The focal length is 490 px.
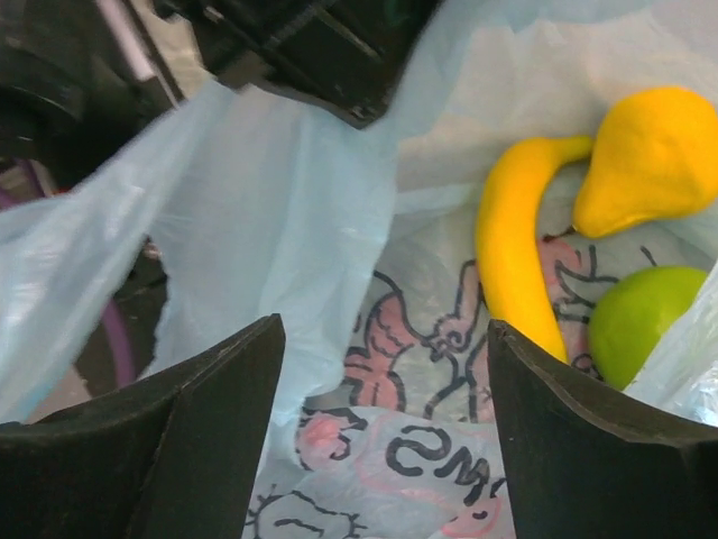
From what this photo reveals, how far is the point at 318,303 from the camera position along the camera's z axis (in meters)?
0.214

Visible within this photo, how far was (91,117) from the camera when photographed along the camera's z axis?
24.6 centimetres

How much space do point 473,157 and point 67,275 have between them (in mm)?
240

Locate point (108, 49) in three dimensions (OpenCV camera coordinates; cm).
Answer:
(-15.6, -13.7, 31.5)

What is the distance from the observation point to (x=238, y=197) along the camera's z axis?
0.192 meters

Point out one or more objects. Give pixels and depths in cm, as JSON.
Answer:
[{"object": "yellow pear-shaped fruit", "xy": [656, 152], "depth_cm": 23.9}, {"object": "yellow banana", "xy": [512, 254], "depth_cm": 27.2}, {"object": "light green apple", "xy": [638, 320], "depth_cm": 23.8}]

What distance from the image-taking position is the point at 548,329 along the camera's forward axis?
0.883 feet

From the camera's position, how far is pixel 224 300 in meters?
0.203

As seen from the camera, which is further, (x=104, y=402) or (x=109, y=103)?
(x=109, y=103)

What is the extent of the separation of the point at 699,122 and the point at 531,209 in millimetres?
94

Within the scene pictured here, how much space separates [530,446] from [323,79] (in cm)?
11.2

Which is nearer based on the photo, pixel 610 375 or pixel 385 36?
pixel 385 36

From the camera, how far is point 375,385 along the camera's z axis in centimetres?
29.2

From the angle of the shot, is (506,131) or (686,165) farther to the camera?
(506,131)

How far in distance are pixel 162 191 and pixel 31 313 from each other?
43 millimetres

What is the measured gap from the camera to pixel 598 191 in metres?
0.271

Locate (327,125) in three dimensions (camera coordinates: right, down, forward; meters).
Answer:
(-0.011, -0.051, 0.173)

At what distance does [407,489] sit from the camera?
0.240m
